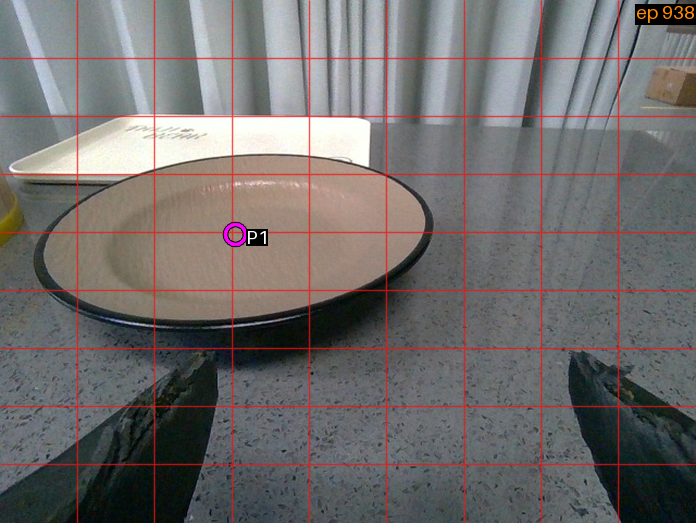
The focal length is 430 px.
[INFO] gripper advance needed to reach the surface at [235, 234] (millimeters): 200
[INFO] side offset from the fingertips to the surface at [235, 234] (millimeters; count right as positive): -88
